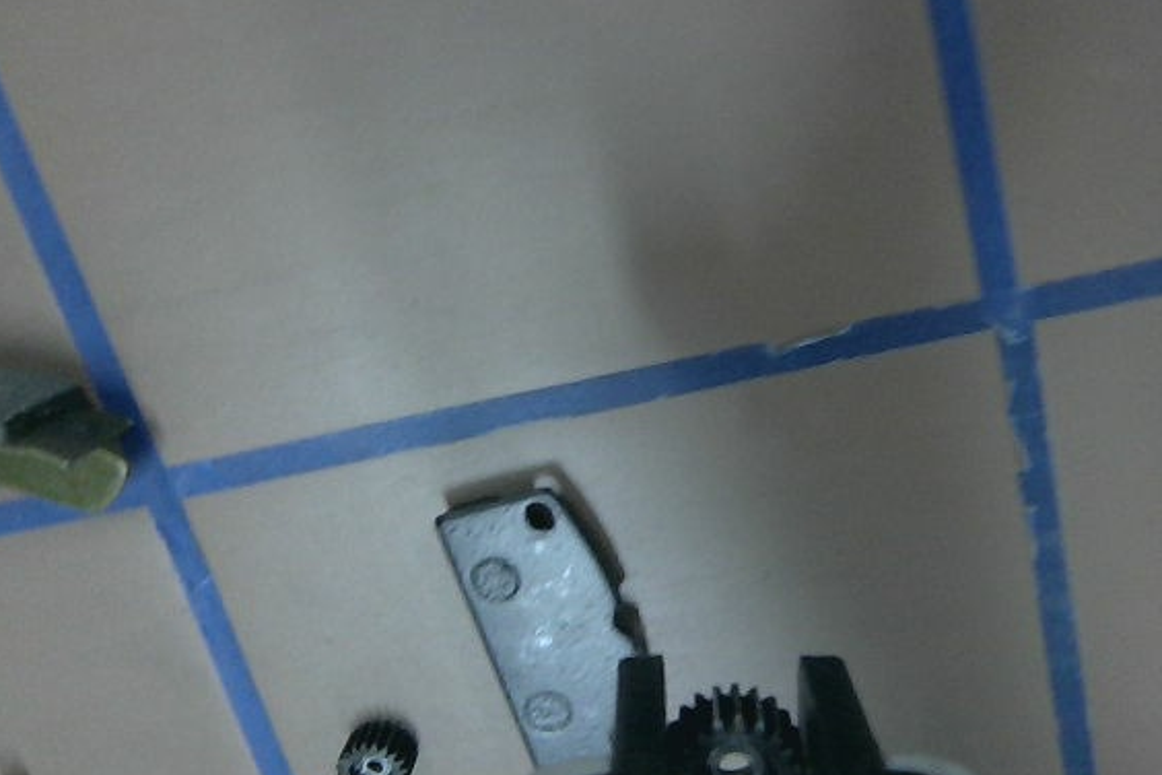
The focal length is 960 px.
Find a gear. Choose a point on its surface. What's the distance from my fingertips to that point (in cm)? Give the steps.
Where the fingertips would meet: pixel (730, 715), depth ≈ 16.0 cm
Gear: pixel (378, 759), depth ≈ 28.3 cm
Ahead = object depth − fingertip depth = 28.3 − 16.0 = 12.3 cm
Right of the fingertips ≈ -9.5 cm
Down from the fingertips ≈ 5.7 cm
Straight-line distance = √(ahead² + right² + down²) = √(12.3² + (-9.5)² + 5.7²) = 16.6 cm
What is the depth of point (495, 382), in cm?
25.8
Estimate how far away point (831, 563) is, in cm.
27.1
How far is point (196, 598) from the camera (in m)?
0.279
